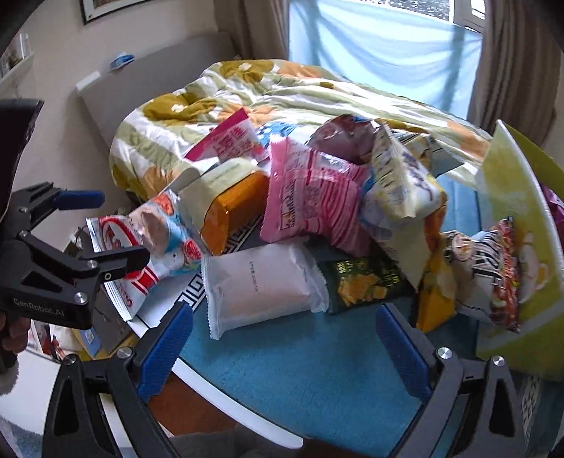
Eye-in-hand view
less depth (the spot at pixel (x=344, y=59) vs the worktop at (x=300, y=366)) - the worktop at (x=300, y=366)
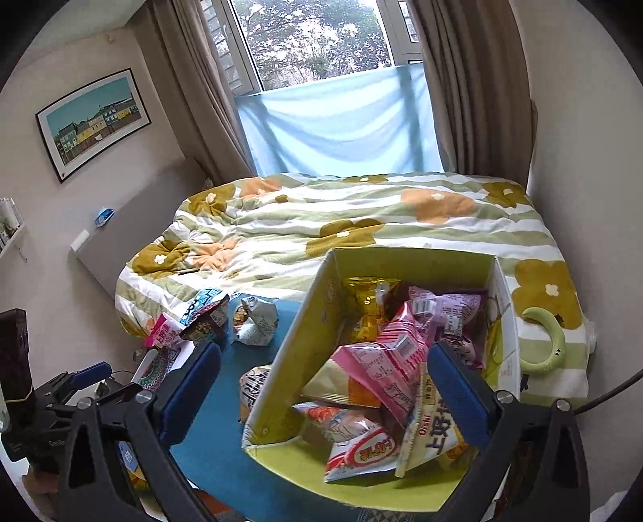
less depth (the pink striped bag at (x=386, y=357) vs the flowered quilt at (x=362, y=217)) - the pink striped bag
